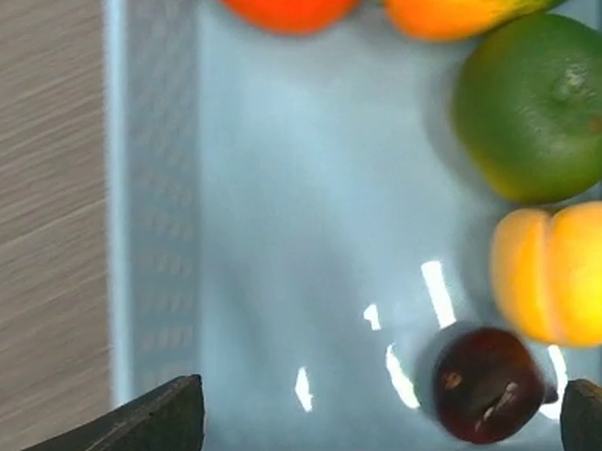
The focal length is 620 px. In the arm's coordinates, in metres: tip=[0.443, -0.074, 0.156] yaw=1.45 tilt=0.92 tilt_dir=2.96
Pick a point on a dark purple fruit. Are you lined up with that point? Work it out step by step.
Dark purple fruit: pixel (488, 382)
Spot straight below the gripper: (361, 370)
Offset right in the picture ≈ 0.050 m
Offset up in the picture ≈ -0.004 m
Picture right, in the arm's axes = (cos(yaw), sin(yaw)) = (cos(1.45), sin(1.45)) = (0.121, 0.993)
Picture up, in the arm's axes = (-sin(yaw), cos(yaw)) = (-0.993, 0.121)
Move = offset right × picture right + offset up × picture up = 0.050 × (0.121, 0.993) + (-0.004) × (-0.993, 0.121) = (0.010, 0.049) m
New position = tip + move = (0.443, -0.074) + (0.010, 0.049) = (0.453, -0.025) m
Distance to move = √(0.010² + 0.049²) = 0.050 m
Lined up (within 0.02 m)? 0.050 ≥ 0.02, so no
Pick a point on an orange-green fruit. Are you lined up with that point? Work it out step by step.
Orange-green fruit: pixel (544, 96)
Spot straight below the gripper: (361, 370)
Offset right in the picture ≈ 0.069 m
Offset up in the picture ≈ 0.107 m
Picture right, in the arm's axes = (cos(yaw), sin(yaw)) = (cos(1.45), sin(1.45)) = (0.121, 0.993)
Picture up, in the arm's axes = (-sin(yaw), cos(yaw)) = (-0.993, 0.121)
Move = offset right × picture right + offset up × picture up = 0.069 × (0.121, 0.993) + 0.107 × (-0.993, 0.121) = (-0.098, 0.081) m
New position = tip + move = (0.443, -0.074) + (-0.098, 0.081) = (0.345, 0.007) m
Distance to move = √((-0.098)² + 0.081²) = 0.127 m
Lined up (within 0.02 m)? 0.127 ≥ 0.02, so no
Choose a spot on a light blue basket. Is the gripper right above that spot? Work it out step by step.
Light blue basket: pixel (304, 216)
Spot straight below the gripper: (361, 370)
Offset right in the picture ≈ -0.027 m
Offset up in the picture ≈ 0.071 m
Picture right, in the arm's axes = (cos(yaw), sin(yaw)) = (cos(1.45), sin(1.45)) = (0.121, 0.993)
Picture up, in the arm's axes = (-sin(yaw), cos(yaw)) = (-0.993, 0.121)
Move = offset right × picture right + offset up × picture up = -0.027 × (0.121, 0.993) + 0.071 × (-0.993, 0.121) = (-0.074, -0.018) m
New position = tip + move = (0.443, -0.074) + (-0.074, -0.018) = (0.369, -0.092) m
Distance to move = √((-0.074)² + (-0.018)²) = 0.076 m
Lined up (within 0.02 m)? 0.076 ≥ 0.02, so no
